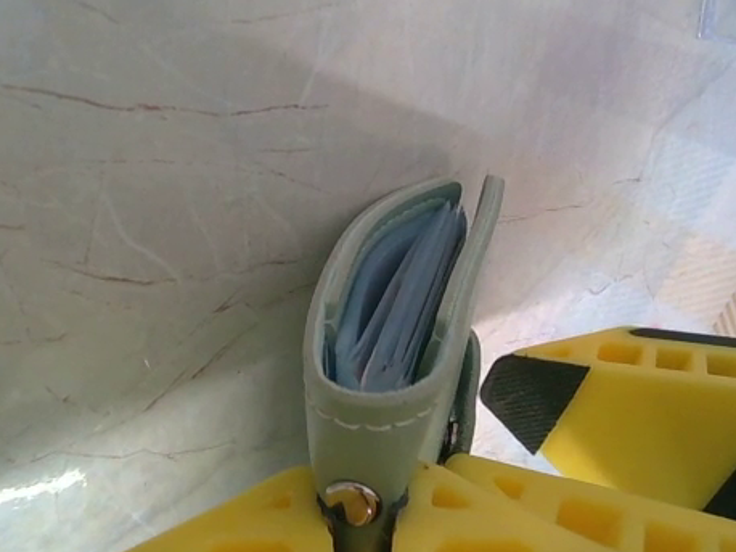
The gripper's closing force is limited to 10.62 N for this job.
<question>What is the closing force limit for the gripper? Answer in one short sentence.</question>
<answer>The closing force limit is 10.62 N.</answer>
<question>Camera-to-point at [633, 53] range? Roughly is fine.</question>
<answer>6 inches</answer>
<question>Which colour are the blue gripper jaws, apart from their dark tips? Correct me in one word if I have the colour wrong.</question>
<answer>Yellow</answer>
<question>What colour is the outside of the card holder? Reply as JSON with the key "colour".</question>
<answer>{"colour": "green"}</answer>
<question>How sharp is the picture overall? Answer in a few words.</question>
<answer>Slightly soft and grainy</answer>
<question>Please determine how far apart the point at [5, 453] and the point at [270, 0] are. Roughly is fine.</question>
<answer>3 inches</answer>
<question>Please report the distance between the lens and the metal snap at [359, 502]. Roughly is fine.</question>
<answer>3 inches</answer>
